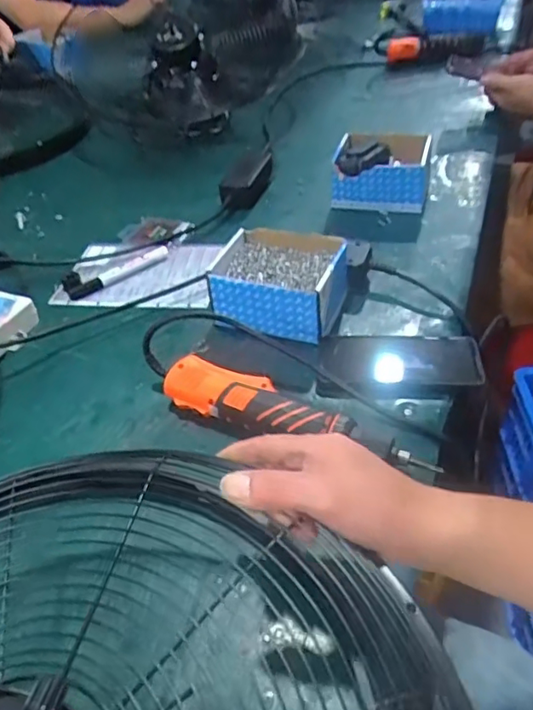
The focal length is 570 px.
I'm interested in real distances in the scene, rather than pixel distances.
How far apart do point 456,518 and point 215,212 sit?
2.376ft

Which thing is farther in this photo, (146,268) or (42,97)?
(42,97)

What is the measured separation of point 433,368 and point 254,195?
1.620ft

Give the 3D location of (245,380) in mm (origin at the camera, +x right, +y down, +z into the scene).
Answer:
(-20, 25, 539)

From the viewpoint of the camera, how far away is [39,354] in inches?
25.41

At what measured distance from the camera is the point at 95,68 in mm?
1147

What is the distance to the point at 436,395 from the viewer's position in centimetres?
55.0

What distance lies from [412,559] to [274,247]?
439 millimetres

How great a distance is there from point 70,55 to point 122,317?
0.822 m

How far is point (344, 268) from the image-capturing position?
66.3 cm

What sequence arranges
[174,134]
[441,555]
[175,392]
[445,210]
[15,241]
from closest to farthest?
[441,555] < [175,392] < [445,210] < [15,241] < [174,134]

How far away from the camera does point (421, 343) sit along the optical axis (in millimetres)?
592

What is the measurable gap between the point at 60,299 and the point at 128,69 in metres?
0.620

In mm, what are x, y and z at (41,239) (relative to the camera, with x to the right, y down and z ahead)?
(-350, -179, 886)

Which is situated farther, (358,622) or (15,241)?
(15,241)

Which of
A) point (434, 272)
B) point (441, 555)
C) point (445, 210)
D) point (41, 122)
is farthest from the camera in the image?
point (41, 122)

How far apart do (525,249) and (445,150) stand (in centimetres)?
23.5

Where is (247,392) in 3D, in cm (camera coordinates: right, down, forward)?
(-1.8, 3.5, 52.6)

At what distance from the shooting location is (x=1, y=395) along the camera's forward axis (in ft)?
2.011

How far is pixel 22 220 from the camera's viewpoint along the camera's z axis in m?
0.935

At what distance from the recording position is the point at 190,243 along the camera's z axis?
85.6cm

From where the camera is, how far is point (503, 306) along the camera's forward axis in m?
1.091
